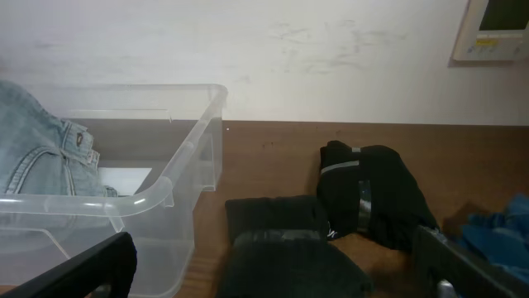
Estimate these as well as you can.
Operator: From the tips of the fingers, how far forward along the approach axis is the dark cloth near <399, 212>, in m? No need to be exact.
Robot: Roughly 0.17 m.
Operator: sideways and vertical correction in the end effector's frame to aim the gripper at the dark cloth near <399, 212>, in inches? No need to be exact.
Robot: Right 6 in, down 4 in.
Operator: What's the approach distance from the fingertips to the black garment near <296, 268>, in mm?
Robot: Roughly 101 mm.
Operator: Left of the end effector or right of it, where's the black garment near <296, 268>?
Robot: Right.
